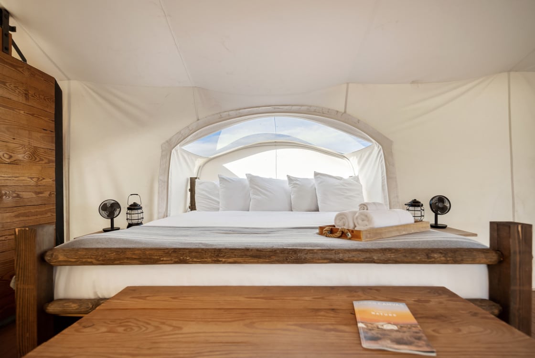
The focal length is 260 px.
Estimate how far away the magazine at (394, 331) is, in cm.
76.4
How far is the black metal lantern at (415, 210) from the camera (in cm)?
238.5
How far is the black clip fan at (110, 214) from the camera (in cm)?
245.5
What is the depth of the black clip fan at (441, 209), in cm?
237.3
